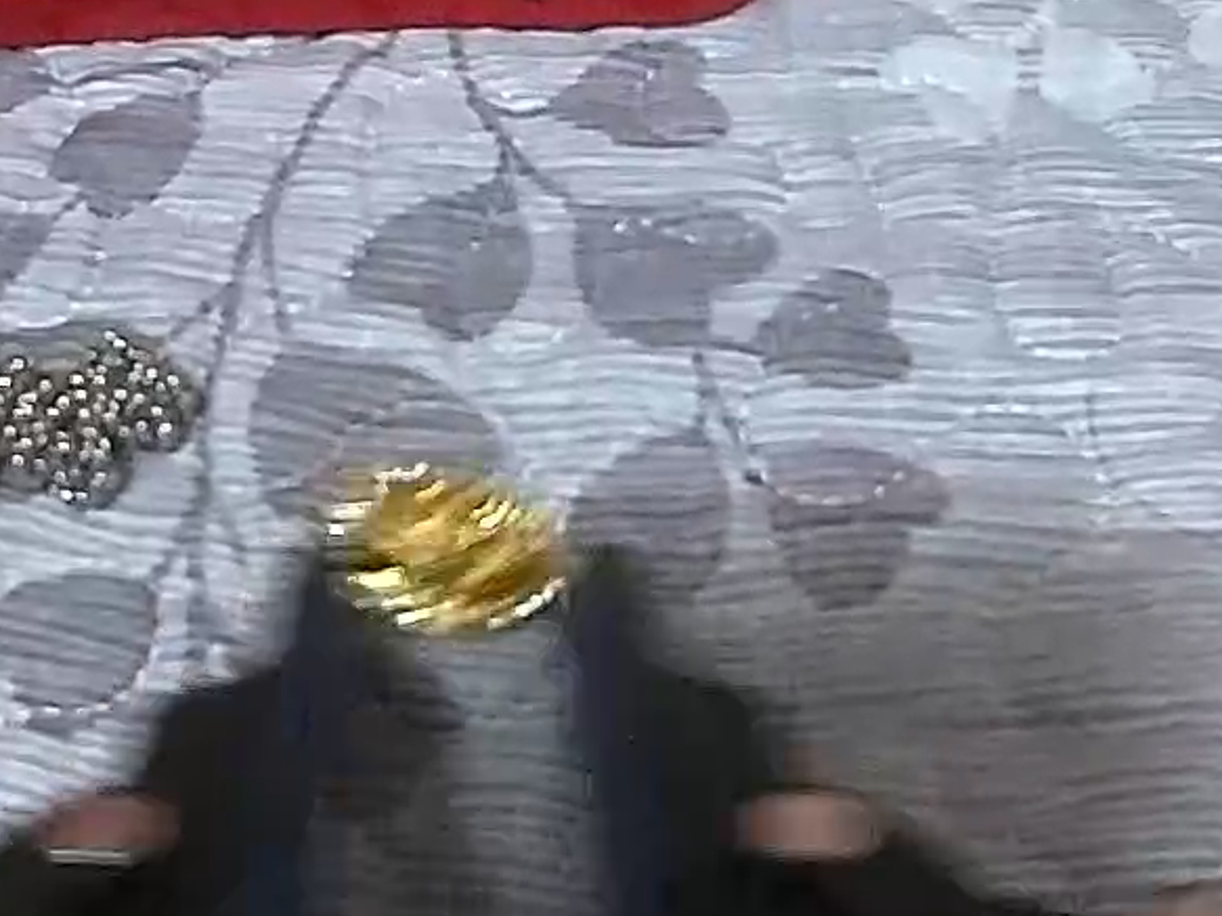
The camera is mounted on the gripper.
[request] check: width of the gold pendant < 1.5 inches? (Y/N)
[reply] Y.
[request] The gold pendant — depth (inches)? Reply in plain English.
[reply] Maybe 5.0 inches.
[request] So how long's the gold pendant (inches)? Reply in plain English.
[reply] Best guess, 0.9 inches.
